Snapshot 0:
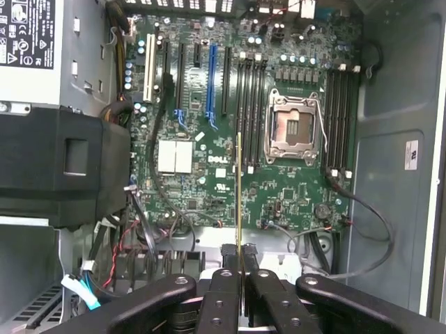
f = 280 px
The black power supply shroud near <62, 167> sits 22.7 centimetres from the camera.
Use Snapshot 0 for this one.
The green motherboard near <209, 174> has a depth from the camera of 37.7 centimetres.
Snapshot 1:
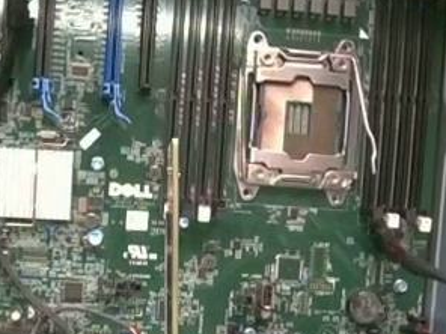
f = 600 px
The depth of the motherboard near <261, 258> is 37.2 centimetres.
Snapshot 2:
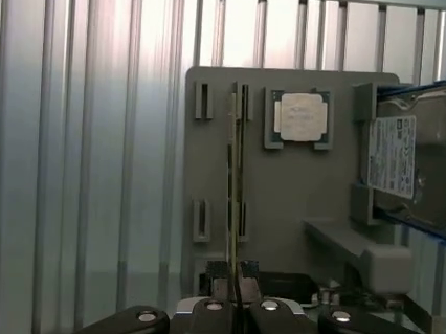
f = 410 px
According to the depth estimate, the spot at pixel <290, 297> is 33.0 centimetres from the camera.
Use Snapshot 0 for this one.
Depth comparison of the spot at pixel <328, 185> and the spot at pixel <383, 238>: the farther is the spot at pixel <328, 185>.
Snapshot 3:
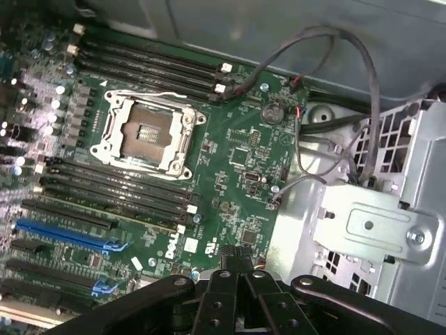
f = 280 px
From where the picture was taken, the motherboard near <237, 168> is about 27.2 centimetres away.
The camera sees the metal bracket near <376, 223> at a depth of 19.1 centimetres.
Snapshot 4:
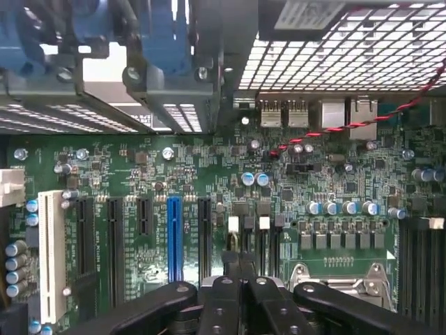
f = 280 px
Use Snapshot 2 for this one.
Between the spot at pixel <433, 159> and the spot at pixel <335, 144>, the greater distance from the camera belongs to the spot at pixel <335, 144>.
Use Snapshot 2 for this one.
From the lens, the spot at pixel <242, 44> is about 39.1 centimetres away.
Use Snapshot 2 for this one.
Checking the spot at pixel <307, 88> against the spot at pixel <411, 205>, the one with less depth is the spot at pixel <411, 205>.
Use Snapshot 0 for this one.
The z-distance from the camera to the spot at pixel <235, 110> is 37.3 centimetres.
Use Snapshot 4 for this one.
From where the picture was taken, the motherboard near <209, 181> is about 19.2 centimetres away.
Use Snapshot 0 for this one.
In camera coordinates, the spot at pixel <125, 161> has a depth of 33.2 centimetres.
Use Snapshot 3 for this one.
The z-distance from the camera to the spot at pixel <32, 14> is 27.1 centimetres.
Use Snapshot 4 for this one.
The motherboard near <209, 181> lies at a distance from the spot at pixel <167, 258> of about 6.2 centimetres.
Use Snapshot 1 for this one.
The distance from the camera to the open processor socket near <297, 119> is 37.8 centimetres.
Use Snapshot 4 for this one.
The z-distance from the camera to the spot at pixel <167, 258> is 19.2 centimetres.
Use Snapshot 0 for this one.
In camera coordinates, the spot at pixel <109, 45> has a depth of 32.0 centimetres.
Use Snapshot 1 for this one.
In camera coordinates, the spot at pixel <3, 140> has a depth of 34.4 centimetres.
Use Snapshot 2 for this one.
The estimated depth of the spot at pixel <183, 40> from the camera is 38.5 centimetres.
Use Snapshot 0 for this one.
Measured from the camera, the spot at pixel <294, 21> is 36.8 centimetres away.
